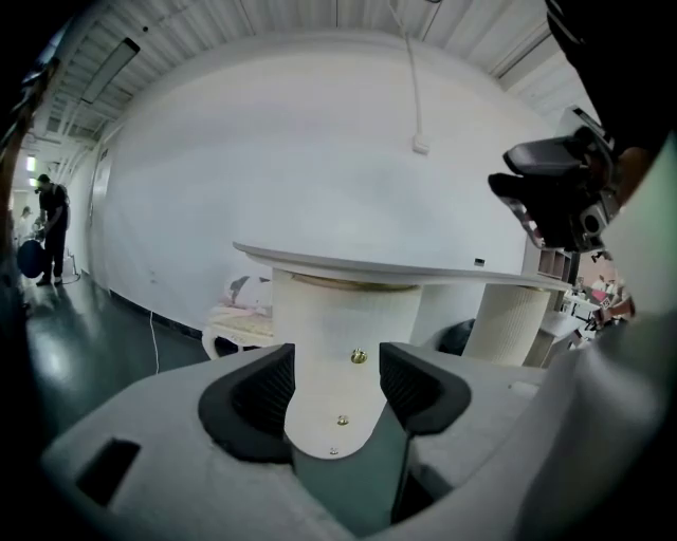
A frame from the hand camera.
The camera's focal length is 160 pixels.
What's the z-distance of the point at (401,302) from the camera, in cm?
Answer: ~27.7 cm
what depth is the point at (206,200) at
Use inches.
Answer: ~29.4 in
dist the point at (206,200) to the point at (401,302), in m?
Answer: ~1.114 m
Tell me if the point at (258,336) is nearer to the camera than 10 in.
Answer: no
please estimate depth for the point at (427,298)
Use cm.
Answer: ~81.6 cm
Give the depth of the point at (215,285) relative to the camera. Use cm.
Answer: ~83.4 cm
